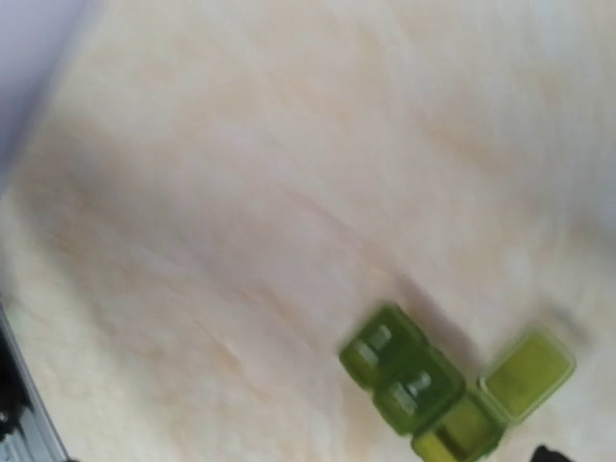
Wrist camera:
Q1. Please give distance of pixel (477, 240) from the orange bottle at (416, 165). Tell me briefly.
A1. I can't answer that: there isn't an orange bottle in the photo.

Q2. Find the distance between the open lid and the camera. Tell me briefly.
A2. 21.0 centimetres from the camera.

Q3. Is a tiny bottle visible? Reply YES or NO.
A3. NO.

